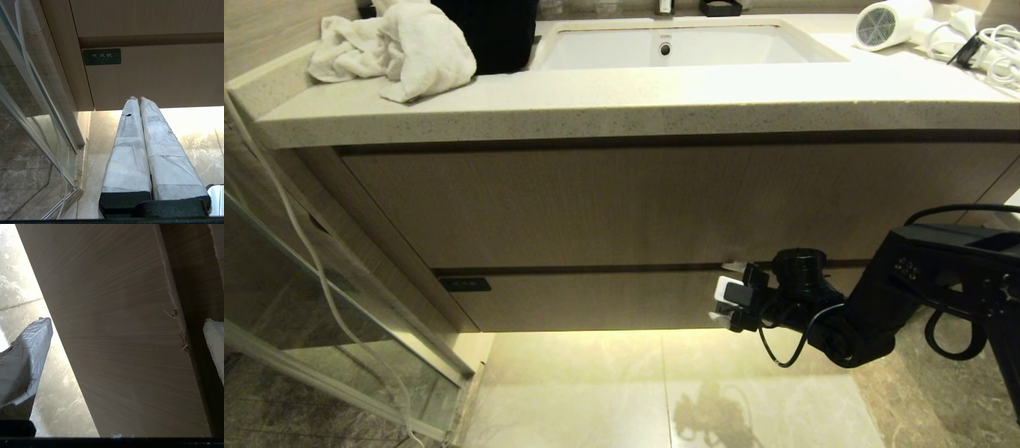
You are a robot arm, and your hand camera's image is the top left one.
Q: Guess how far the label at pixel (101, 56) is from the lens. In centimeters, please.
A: 55.0 centimeters.
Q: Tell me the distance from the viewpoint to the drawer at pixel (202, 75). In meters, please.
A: 0.615 meters.
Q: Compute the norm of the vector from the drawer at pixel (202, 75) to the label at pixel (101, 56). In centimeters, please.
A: 31.1 centimeters.
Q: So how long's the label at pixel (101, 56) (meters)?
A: 0.104 meters.
